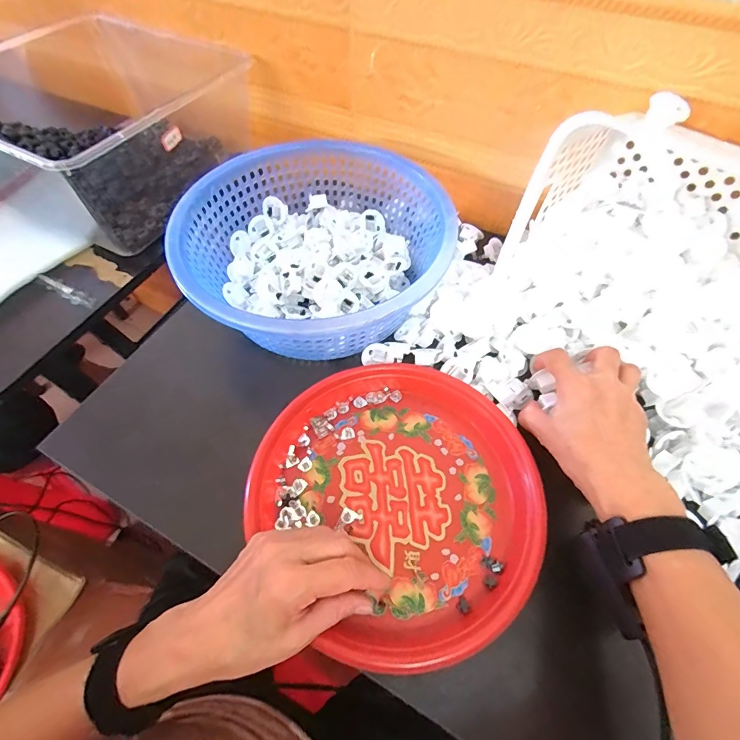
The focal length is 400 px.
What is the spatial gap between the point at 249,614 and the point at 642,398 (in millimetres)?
387

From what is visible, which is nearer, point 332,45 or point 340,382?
point 340,382

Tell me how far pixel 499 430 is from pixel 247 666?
10.60 inches

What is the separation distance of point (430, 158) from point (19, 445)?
31.11 inches

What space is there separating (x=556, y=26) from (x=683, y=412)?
36.7cm

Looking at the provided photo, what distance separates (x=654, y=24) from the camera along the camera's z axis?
1.090 ft

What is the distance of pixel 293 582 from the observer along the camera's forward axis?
0.248 meters

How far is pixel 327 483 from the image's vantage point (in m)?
0.360

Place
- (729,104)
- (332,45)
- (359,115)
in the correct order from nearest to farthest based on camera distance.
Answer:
(729,104)
(332,45)
(359,115)

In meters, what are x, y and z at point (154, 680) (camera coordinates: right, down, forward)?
(-0.132, 0.190, 0.245)

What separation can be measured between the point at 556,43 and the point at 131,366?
0.524 metres

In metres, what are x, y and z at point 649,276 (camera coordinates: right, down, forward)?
(0.270, -0.090, 0.386)

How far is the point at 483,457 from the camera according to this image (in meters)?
0.372

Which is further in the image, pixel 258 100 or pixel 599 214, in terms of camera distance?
pixel 258 100

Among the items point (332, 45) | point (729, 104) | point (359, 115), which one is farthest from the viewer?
point (359, 115)

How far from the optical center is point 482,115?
0.453 meters

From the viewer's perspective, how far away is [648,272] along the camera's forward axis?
38.6 centimetres

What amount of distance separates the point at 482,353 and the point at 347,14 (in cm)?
39.1

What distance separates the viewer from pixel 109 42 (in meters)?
0.586

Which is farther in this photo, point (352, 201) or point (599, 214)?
point (352, 201)

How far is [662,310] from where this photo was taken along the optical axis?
0.382 m

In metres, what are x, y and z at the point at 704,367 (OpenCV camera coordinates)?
(0.309, -0.002, 0.370)

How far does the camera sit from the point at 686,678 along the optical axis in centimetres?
20.1
